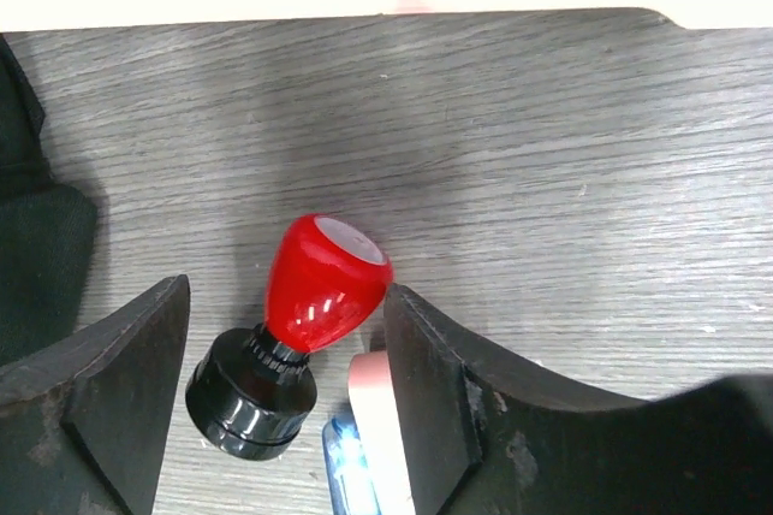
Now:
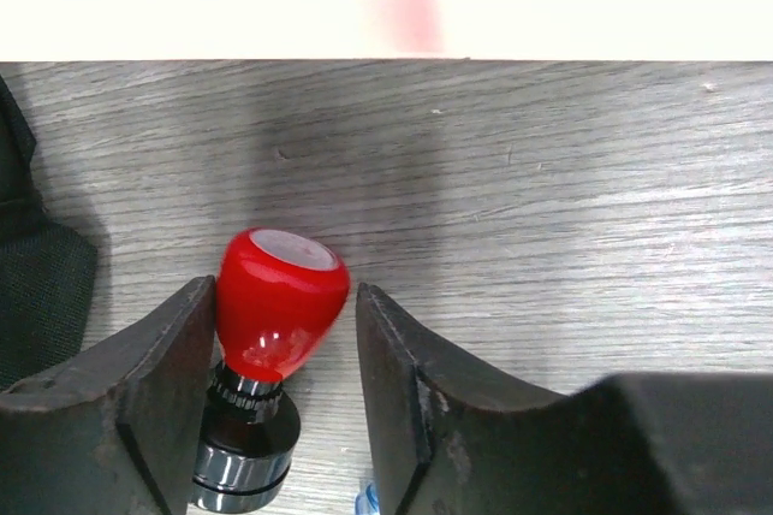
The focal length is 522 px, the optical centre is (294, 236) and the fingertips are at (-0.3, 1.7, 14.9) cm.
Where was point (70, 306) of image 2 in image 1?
[69, 261]
